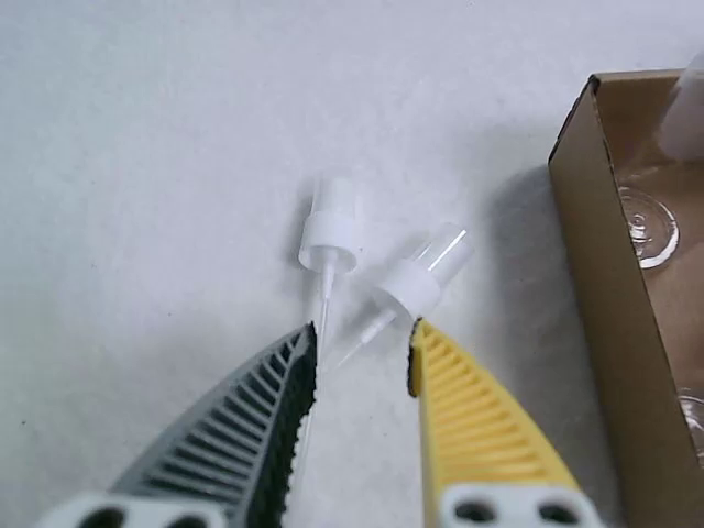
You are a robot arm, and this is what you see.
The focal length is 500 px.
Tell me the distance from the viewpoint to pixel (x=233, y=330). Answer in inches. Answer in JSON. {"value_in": 8.2}
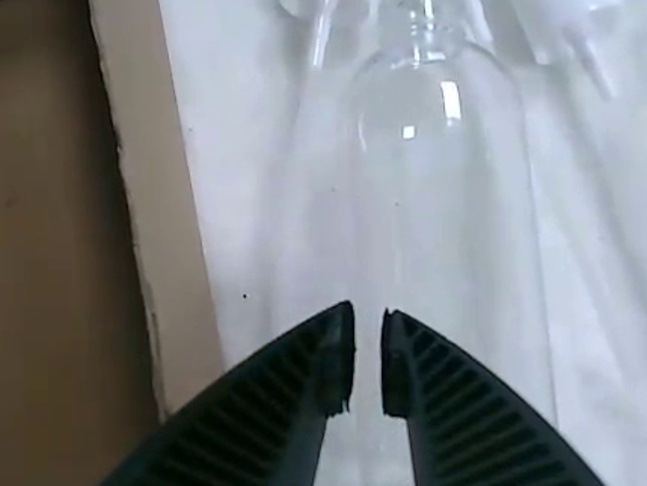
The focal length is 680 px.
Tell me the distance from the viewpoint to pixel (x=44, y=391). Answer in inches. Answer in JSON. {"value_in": 7.4}
